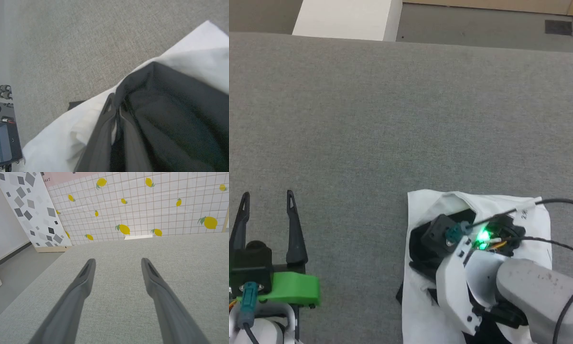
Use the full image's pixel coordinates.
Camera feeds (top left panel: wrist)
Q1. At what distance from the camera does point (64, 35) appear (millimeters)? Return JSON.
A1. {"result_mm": 133}

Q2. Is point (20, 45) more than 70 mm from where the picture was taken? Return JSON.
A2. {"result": true}

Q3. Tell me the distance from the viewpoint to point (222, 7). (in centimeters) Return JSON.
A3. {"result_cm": 10.7}

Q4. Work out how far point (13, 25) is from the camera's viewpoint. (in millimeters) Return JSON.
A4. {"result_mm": 164}

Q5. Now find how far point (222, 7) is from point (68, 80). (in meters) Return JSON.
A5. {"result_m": 0.168}

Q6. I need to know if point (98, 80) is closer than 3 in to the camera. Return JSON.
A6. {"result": false}

